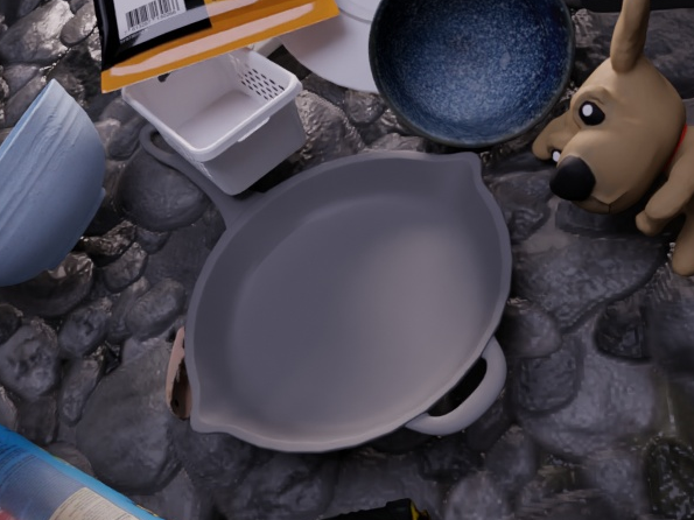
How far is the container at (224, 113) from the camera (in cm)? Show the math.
Edges: (137, 83), (246, 191)
Real size ≈ 10.0 cm
Size in pixels = √((246 − 137)² + (191 − 83)²) = 153 px
Focal length ≈ 1070 px
Depth = focal length × real size ÷ size in pixels = 1070 × 10.0 ÷ 153 = 69.9 cm
